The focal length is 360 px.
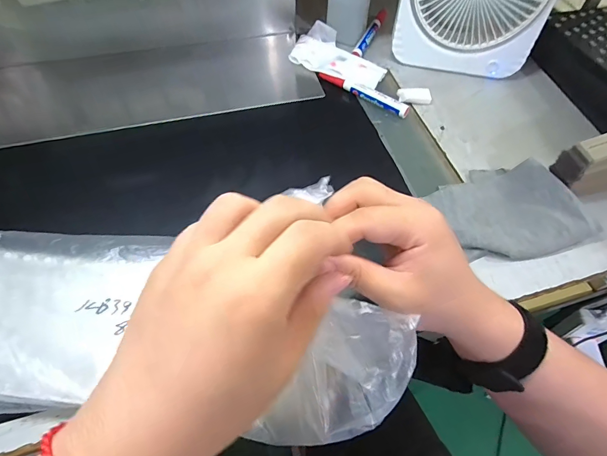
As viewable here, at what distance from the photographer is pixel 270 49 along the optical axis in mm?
641

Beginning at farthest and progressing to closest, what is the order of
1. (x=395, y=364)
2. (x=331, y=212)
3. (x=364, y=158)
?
(x=364, y=158), (x=331, y=212), (x=395, y=364)

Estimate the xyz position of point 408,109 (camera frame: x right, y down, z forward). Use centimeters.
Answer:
(14.3, -16.1, 49.3)

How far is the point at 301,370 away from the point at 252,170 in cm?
27.8

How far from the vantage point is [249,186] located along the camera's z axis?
41.7 centimetres

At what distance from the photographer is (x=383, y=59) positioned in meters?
0.584

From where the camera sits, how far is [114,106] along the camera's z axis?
0.647 meters

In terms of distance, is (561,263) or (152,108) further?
(152,108)

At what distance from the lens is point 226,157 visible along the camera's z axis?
0.455 m

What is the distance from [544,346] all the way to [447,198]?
0.199 meters

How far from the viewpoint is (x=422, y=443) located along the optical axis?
0.510 metres

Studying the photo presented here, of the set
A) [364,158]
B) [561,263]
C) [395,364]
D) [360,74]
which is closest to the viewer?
[395,364]

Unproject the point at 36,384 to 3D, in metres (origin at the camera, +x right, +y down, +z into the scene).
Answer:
(-0.211, 0.124, 0.290)

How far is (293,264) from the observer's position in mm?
153

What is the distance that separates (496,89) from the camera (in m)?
0.537

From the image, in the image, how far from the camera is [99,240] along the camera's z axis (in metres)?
0.358

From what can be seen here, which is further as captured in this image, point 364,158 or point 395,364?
point 364,158

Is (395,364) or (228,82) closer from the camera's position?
(395,364)

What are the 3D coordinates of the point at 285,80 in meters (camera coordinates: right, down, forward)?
(-0.033, -0.272, 0.678)

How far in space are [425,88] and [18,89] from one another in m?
0.629

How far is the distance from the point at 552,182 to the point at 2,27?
762 mm

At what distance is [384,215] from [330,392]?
10.7cm

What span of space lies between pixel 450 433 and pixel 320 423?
547 millimetres
